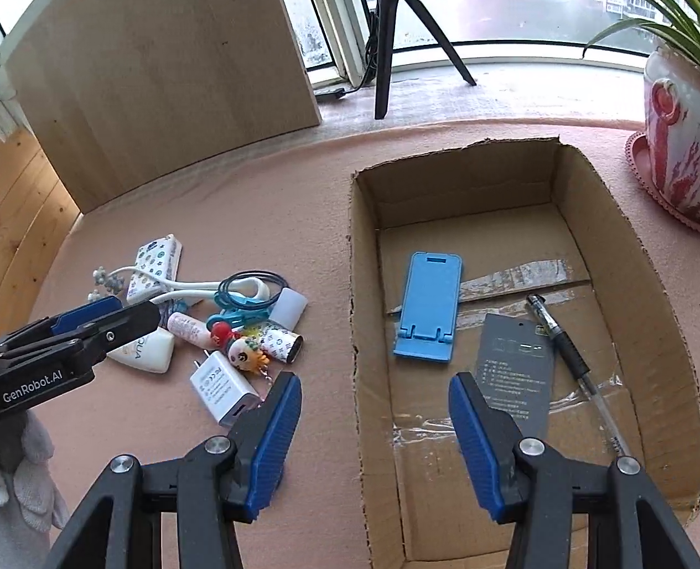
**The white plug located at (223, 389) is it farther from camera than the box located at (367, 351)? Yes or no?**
yes

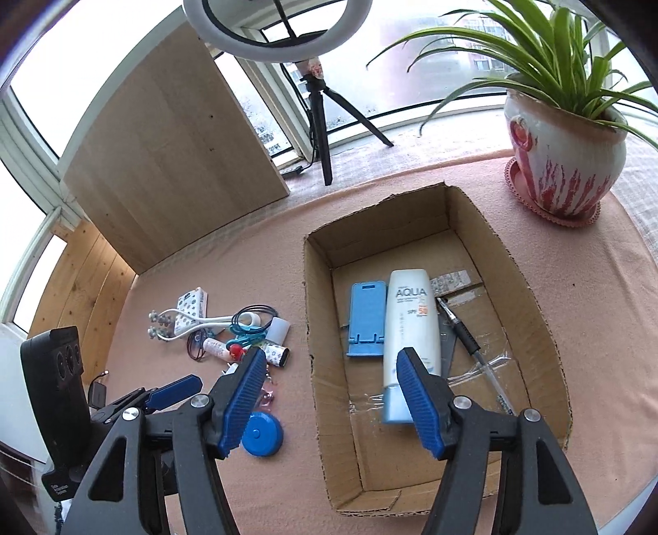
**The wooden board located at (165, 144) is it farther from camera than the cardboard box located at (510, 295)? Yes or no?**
yes

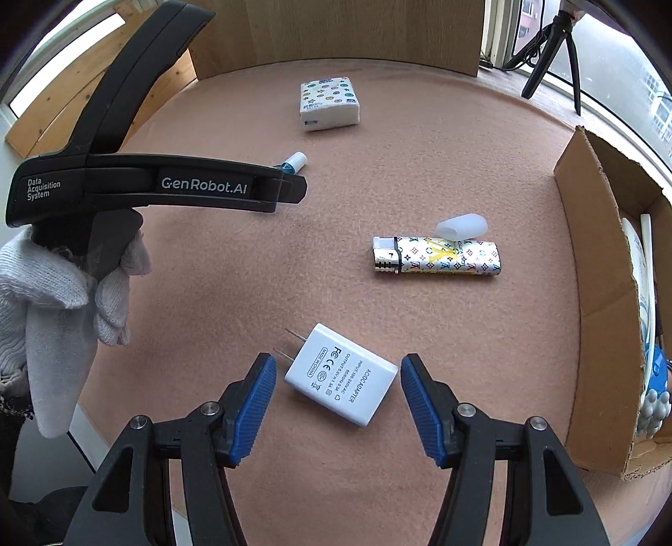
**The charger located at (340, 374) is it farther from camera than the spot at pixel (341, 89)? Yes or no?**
no

